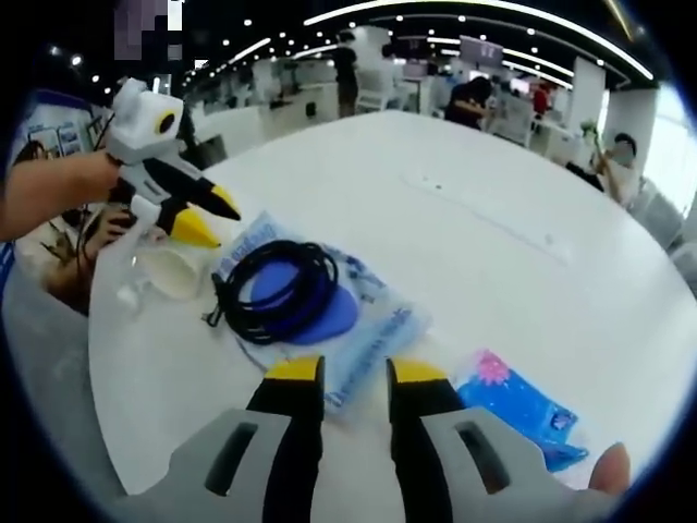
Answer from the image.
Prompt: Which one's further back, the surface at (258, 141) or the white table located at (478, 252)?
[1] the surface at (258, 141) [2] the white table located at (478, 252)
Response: 1

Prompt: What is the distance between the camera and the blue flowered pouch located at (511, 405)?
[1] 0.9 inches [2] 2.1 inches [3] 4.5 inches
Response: 3

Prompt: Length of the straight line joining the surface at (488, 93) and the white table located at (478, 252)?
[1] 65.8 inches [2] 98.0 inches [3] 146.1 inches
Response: 2

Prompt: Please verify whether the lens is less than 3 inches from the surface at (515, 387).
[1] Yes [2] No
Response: 2

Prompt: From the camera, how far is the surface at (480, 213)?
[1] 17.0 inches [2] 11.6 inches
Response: 2

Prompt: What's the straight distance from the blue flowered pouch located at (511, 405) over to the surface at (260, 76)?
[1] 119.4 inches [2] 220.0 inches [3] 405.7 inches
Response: 2

